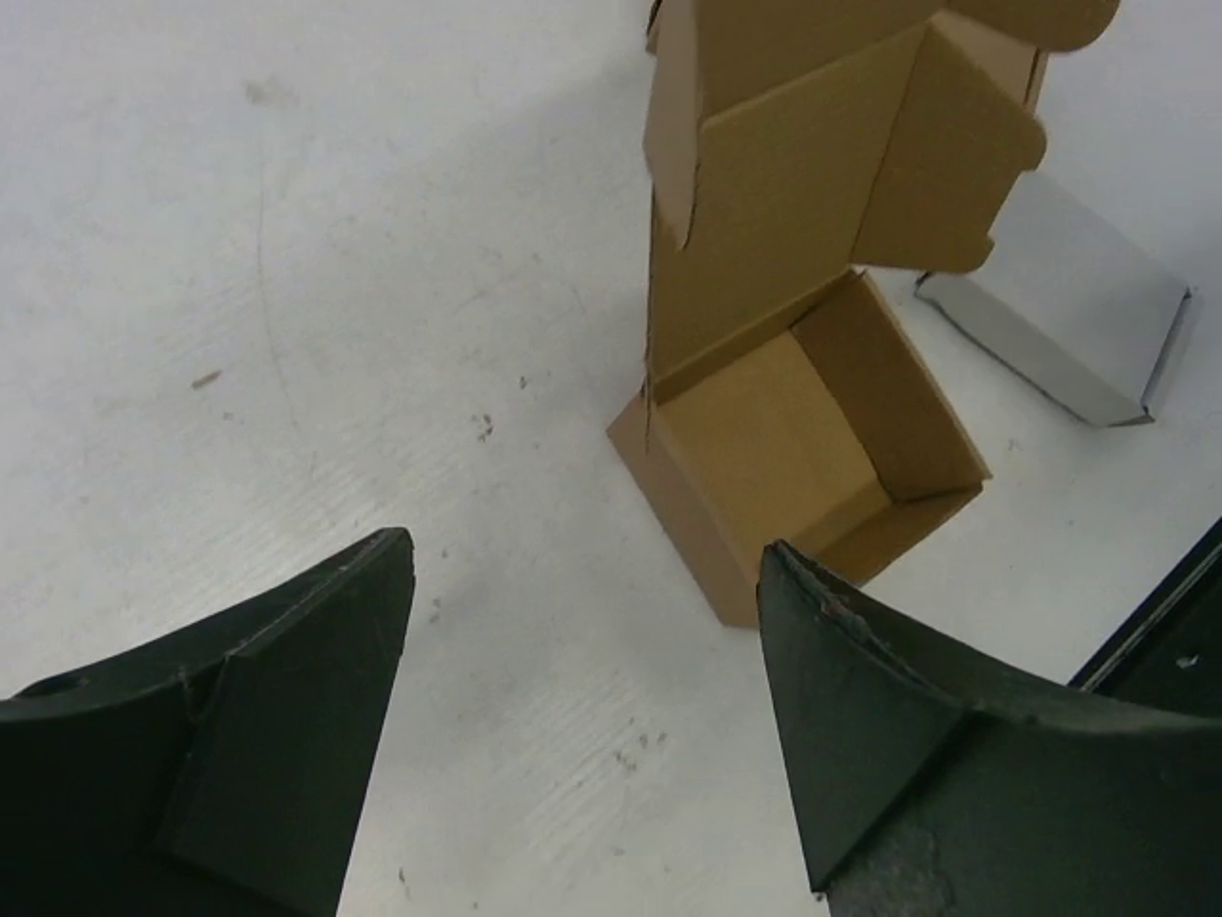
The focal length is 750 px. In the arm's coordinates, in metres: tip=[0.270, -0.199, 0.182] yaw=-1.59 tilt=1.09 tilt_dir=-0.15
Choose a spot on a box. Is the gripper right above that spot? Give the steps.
Box: pixel (1066, 300)
Where the gripper would land: (505, 585)
Error right in the image ≈ 0.265 m
Error up in the image ≈ 0.139 m
Image right, in the arm's axes = (cos(yaw), sin(yaw)) = (cos(-1.59), sin(-1.59)) = (-0.019, -1.000)
Image up, in the arm's axes = (-sin(yaw), cos(yaw)) = (1.000, -0.019)
Move = error right × image right + error up × image up = 0.265 × (-0.019, -1.000) + 0.139 × (1.000, -0.019) = (0.134, -0.268) m
New position = tip + move = (0.270, -0.199) + (0.134, -0.268) = (0.404, -0.467) m
Distance to move = √(0.134² + (-0.268)²) = 0.300 m
Lined up (within 0.02 m)? 0.300 ≥ 0.02, so no
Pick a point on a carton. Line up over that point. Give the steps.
Carton: pixel (829, 134)
Where the gripper would land: (505, 585)
Error right in the image ≈ 0.076 m
Error up in the image ≈ 0.123 m
Image right, in the arm's axes = (cos(yaw), sin(yaw)) = (cos(-1.59), sin(-1.59)) = (-0.019, -1.000)
Image up, in the arm's axes = (-sin(yaw), cos(yaw)) = (1.000, -0.019)
Move = error right × image right + error up × image up = 0.076 × (-0.019, -1.000) + 0.123 × (1.000, -0.019) = (0.122, -0.078) m
New position = tip + move = (0.270, -0.199) + (0.122, -0.078) = (0.392, -0.277) m
Distance to move = √(0.122² + (-0.078)²) = 0.145 m
Lined up already (within 0.02 m)? 0.145 ≥ 0.02, so no
